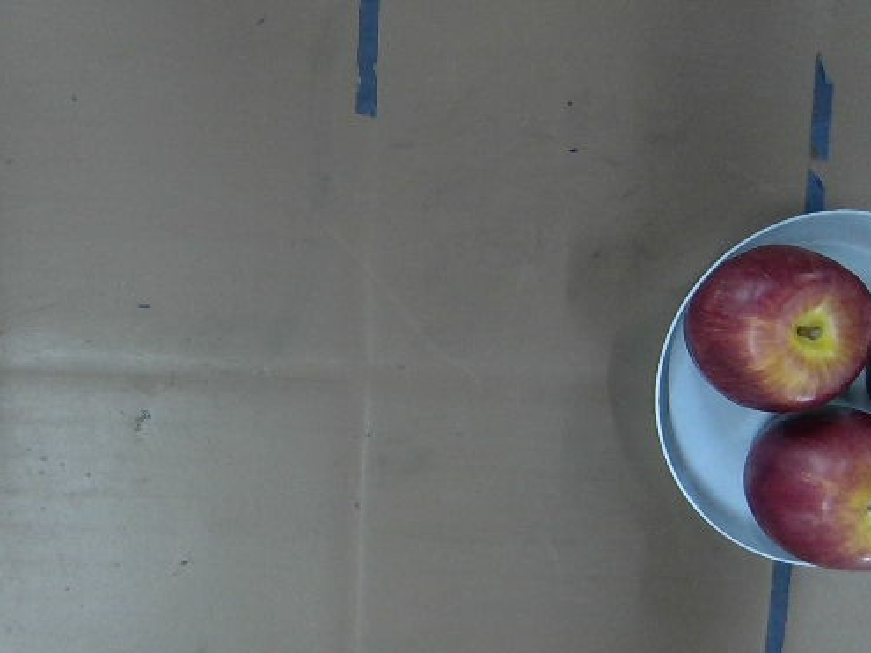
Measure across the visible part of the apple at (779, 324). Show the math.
Physical span ≈ 7.5 cm
Edges: (752, 408), (805, 249)
Span in pixels = √((805 - 752)² + (408 - 249)²) = 168 px
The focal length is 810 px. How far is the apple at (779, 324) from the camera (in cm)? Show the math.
Depth = focal length · physical span / span in pixels = 810 · 7.5 / 168 = 36.2 cm
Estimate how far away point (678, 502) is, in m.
0.44
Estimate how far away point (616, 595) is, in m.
0.45
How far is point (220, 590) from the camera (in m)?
0.45
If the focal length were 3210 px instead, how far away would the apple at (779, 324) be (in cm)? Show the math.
Depth = focal length · physical span / span in pixels = 3210 · 7.5 / 168 = 143.3 cm
